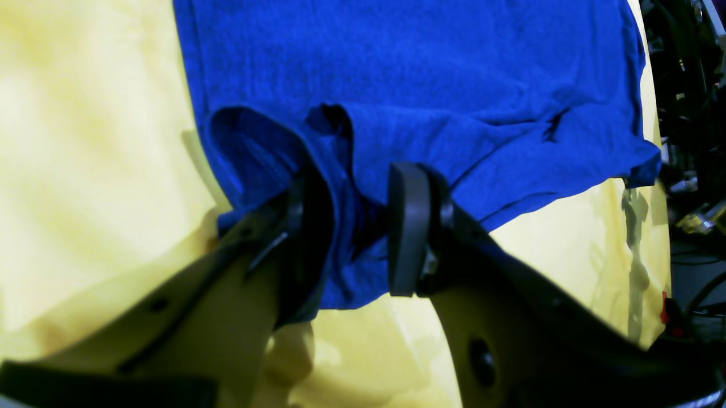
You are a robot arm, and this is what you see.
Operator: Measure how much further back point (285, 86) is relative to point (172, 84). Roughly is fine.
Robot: 27mm
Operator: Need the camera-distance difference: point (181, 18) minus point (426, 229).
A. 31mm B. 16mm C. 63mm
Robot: A
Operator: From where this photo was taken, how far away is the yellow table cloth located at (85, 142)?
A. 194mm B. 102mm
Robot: B
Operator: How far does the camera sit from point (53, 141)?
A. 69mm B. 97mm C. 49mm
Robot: B
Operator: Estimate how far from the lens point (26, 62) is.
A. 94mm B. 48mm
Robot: A
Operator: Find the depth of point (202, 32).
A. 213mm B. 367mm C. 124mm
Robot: C
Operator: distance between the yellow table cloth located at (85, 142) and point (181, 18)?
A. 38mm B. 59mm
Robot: B
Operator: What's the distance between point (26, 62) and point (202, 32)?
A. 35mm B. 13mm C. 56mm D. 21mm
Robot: C
